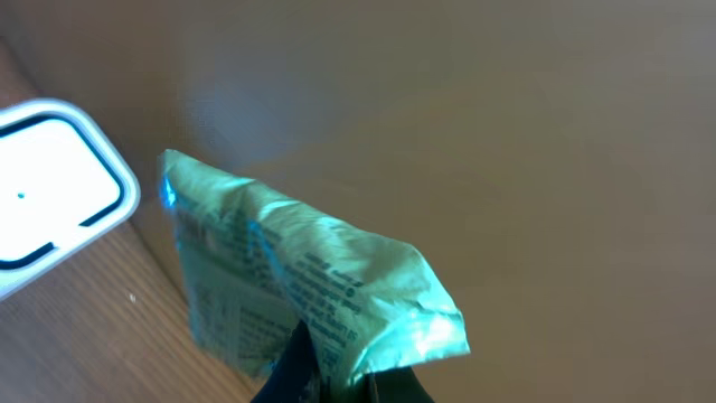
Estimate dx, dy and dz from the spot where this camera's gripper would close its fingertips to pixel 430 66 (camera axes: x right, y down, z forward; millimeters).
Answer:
(46, -116, 125)

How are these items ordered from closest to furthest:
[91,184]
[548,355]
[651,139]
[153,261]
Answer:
[651,139]
[91,184]
[548,355]
[153,261]

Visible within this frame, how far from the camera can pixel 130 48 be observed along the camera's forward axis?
0.285 meters

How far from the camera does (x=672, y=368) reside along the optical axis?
0.256 m

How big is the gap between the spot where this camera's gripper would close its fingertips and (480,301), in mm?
213

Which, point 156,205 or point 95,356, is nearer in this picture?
point 95,356

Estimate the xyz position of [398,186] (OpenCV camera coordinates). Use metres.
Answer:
(0.031, -0.010, 0.260)

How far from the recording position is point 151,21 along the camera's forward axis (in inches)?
10.60

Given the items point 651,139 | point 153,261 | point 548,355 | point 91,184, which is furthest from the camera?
point 153,261

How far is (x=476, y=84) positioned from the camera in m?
0.216

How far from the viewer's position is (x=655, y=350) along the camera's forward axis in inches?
9.98

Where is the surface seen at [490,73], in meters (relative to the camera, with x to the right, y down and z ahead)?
(0.079, -0.074, 0.211)

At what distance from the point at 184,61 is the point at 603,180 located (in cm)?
30.0

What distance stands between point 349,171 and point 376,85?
6.5 cm

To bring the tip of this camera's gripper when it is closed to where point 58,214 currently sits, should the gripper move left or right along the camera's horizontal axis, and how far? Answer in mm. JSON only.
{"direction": "left", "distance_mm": 183}

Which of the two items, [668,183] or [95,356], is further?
[95,356]

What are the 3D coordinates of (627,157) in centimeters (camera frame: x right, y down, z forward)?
(15.7, -2.5, 20.7)

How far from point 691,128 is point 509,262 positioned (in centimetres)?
12.7

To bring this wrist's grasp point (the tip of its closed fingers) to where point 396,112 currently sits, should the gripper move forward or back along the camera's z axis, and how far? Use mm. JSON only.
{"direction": "forward", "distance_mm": 143}

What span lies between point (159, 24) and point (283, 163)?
13.8 centimetres

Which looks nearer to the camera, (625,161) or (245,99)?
(625,161)

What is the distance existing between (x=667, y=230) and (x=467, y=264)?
121 millimetres

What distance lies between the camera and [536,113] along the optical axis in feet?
0.698

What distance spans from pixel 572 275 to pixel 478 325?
8.1cm

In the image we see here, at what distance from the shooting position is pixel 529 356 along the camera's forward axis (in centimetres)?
28.7

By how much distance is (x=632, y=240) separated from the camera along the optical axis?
226mm

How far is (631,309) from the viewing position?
24.5 centimetres
